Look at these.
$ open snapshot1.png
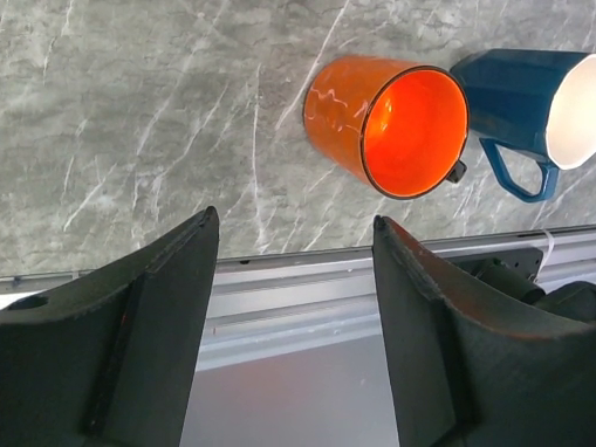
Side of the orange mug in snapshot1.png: right.
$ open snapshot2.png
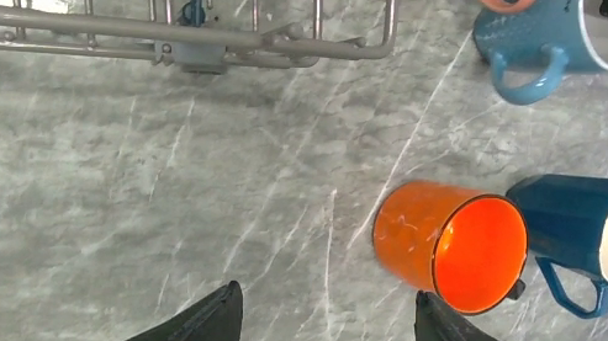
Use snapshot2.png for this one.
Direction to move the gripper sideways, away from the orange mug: left.
